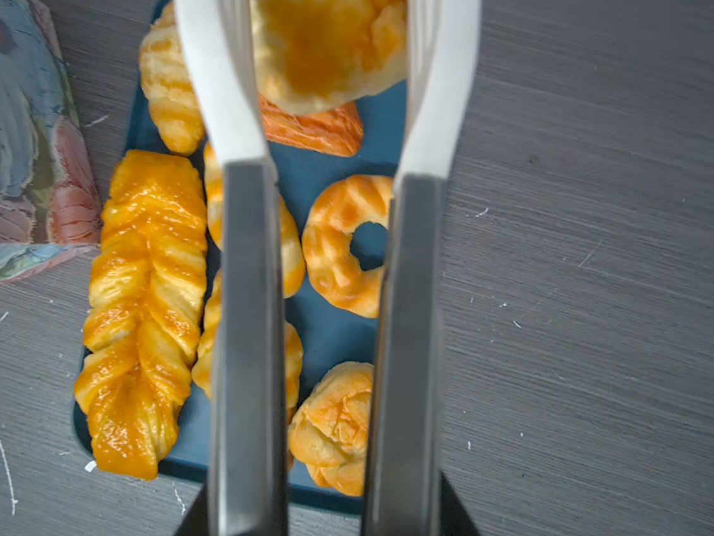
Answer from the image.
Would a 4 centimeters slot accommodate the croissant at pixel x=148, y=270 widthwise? no
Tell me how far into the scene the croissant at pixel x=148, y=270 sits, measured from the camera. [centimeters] 33.4 centimeters
